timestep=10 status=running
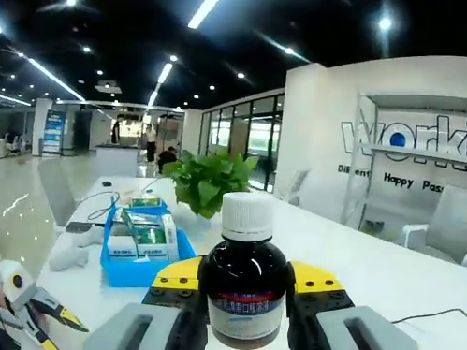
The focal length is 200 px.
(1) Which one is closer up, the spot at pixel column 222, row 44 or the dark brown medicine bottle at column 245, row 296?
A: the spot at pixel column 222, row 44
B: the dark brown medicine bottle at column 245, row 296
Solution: B
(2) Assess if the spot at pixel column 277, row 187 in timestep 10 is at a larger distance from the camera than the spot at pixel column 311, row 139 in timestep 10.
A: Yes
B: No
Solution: A
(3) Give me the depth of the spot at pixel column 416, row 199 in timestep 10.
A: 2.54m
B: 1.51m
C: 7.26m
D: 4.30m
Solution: B
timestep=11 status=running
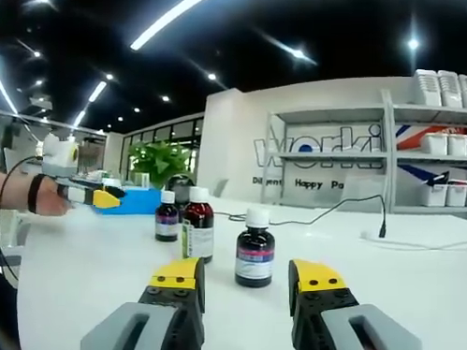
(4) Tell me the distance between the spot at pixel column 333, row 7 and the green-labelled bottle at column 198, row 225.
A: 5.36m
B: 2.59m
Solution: B
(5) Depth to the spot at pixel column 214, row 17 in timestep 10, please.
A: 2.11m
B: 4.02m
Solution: A
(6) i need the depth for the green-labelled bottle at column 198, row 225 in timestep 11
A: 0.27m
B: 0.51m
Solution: A
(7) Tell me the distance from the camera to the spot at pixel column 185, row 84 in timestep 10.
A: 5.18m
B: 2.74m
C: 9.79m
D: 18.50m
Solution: A
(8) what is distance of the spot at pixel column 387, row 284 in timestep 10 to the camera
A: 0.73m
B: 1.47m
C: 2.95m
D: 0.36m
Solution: D
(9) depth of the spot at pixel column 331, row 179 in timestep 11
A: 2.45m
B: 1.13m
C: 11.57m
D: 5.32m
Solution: A
